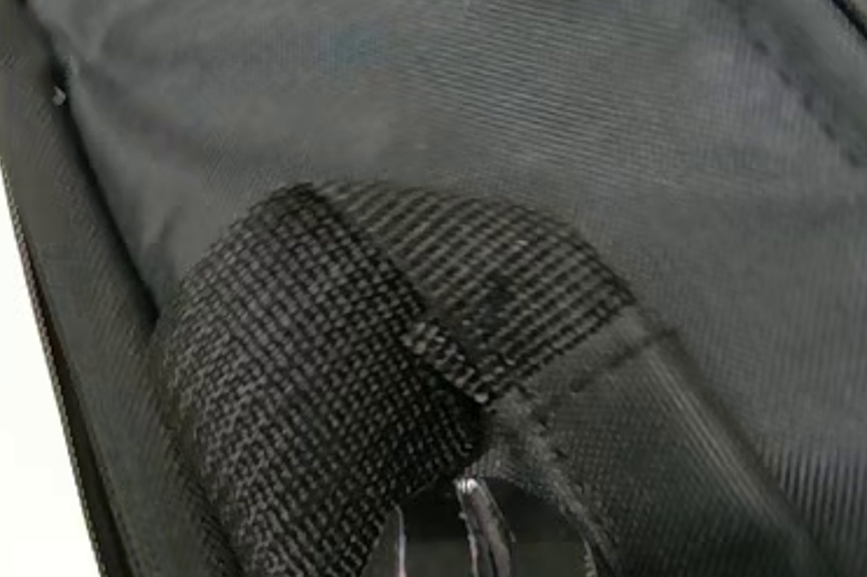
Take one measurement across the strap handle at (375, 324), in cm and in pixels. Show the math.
True size ≈ 4.6 cm
Edges: (213, 504), (486, 203)
Apparent size = √((486 - 213)² + (504 - 203)²) = 406 px
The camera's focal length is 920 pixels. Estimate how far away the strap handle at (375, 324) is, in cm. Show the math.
Distance = focal length · true size / apparent size = 920 · 4.6 / 406 = 10.4 cm
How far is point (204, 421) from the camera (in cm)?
10.4
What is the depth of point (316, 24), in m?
0.12
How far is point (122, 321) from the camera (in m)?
0.12
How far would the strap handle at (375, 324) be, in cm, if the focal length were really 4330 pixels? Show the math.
Distance = focal length · true size / apparent size = 4330 · 4.6 / 406 = 49.1 cm
